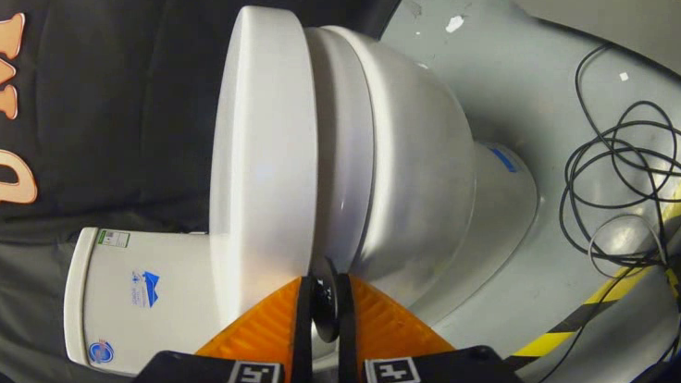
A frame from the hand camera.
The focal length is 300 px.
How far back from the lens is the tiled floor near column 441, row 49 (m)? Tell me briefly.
I can't see the tiled floor here.
Tell me the distance from the viewpoint to pixel column 172, row 160. Use m. Use a full sentence.
From the lens, pixel column 172, row 160 is about 1.069 metres away.
Please compute the straight-line distance between the floor near column 511, row 85 and pixel column 198, row 21. Use m. Use a full sentence.
The distance separating the floor near column 511, row 85 and pixel column 198, row 21 is roughly 0.905 metres.
